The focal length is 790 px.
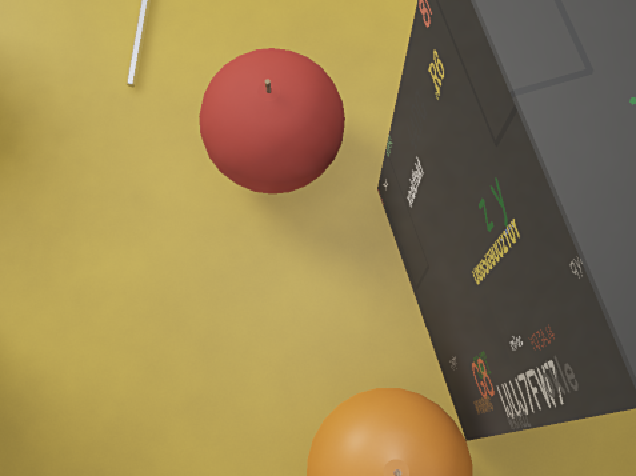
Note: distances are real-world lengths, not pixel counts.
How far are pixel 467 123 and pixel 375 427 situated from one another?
5.99 inches

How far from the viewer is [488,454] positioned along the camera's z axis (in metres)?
0.403

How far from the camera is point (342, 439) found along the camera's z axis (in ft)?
1.132

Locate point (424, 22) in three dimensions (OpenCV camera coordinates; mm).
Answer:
(36, -72, 261)

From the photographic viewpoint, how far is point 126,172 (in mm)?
445

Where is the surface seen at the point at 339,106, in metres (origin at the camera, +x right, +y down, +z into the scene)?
(0.011, -0.068, 0.402)

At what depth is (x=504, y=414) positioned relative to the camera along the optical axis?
311 mm

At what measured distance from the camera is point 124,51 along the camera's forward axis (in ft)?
1.531

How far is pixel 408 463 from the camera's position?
33.4cm

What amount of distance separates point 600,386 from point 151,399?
26.3 centimetres

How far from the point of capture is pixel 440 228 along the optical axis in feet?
1.064

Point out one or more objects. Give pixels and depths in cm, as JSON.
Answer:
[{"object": "box", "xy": [574, 166], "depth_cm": 20.0}]

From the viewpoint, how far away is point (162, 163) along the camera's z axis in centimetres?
44.7

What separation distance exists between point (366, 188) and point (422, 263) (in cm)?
7.7

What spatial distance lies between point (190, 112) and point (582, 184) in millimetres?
299
